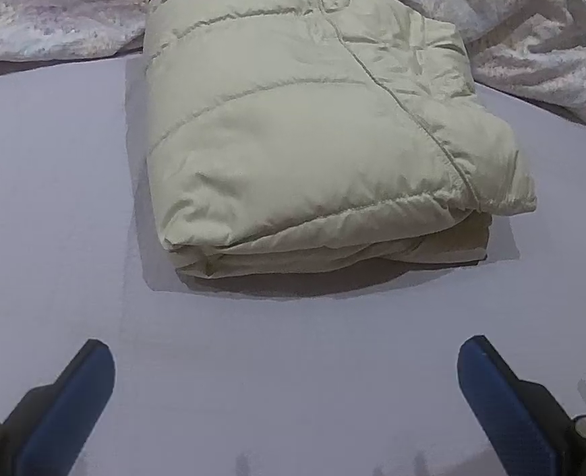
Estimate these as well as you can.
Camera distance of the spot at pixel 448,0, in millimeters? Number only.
439
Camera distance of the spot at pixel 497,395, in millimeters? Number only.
91
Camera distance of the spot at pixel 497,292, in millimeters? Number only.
319
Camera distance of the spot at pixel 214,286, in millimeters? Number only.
270
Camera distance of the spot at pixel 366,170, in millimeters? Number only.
244
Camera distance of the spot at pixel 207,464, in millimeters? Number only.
209
